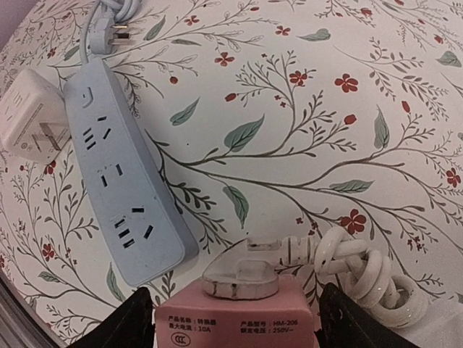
Q1. my fingertips and the white adapter at (30, 117): how far apart?
A1. about 18.3 centimetres

Q2. my fingertips and the pink socket block at (235, 322): how far apart?
A2. about 1.9 centimetres

Q3. my fingertips and the white plug at (242, 279): how far apart?
A3. about 1.4 centimetres

